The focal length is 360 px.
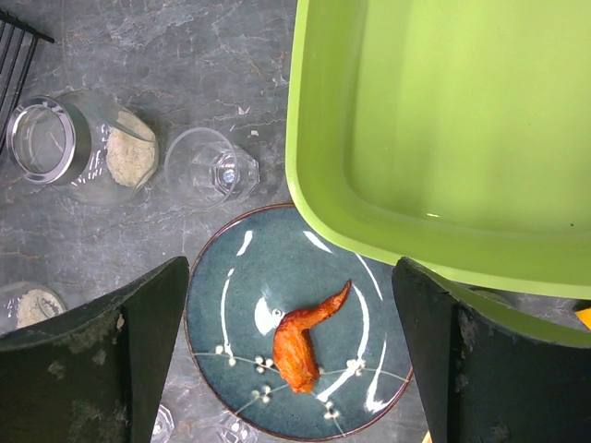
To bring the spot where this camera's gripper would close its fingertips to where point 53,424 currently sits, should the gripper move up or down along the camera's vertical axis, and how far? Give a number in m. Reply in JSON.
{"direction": "down", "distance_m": 0.020}

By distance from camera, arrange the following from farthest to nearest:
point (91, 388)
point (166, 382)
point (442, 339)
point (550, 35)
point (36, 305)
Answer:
1. point (36, 305)
2. point (166, 382)
3. point (550, 35)
4. point (442, 339)
5. point (91, 388)

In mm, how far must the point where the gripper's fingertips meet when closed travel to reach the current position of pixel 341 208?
146

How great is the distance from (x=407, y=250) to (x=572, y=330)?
170 millimetres

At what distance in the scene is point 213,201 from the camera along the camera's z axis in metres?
0.354

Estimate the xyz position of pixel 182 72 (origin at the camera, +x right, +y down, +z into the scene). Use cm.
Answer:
(-11.1, -14.8, 35.6)

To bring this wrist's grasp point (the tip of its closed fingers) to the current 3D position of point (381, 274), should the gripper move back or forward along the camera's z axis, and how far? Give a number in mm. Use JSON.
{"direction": "forward", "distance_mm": 153}

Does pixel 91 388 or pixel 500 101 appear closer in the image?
pixel 91 388

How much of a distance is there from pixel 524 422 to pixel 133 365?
94 millimetres

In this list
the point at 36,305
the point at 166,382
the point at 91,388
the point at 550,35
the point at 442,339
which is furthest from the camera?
the point at 36,305

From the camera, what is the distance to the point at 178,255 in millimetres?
370

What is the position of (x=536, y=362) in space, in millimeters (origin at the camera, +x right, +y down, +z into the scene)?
(43, 25, 63)

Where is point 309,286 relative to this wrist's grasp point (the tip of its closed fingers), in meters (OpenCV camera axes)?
(0.017, 0.040, 0.179)

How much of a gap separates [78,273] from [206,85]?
255 mm

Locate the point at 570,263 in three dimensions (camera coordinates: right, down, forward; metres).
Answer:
(0.187, 0.028, 0.241)

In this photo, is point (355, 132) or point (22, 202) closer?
point (355, 132)

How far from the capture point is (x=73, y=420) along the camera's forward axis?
2.85 inches

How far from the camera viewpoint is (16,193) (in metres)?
0.422

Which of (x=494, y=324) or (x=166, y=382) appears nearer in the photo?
(x=494, y=324)

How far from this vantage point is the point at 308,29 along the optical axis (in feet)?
0.805

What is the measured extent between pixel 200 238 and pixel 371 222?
0.567ft

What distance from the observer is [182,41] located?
35.3 centimetres

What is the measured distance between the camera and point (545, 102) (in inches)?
10.84

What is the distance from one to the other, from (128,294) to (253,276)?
23.9 centimetres

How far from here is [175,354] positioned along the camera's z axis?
1.243 ft

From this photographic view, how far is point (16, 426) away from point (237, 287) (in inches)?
11.18

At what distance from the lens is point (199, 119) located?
0.355 m
